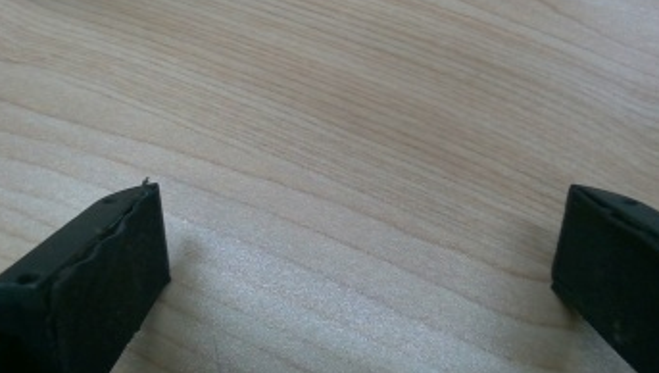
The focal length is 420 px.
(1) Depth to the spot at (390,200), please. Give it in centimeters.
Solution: 10.7 cm
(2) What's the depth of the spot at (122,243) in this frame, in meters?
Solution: 0.069 m
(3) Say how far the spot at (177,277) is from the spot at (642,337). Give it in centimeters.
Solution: 9.1 cm
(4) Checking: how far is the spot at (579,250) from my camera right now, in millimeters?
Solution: 79 mm
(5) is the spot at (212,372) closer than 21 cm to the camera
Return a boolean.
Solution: True
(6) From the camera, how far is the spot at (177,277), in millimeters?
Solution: 98 mm
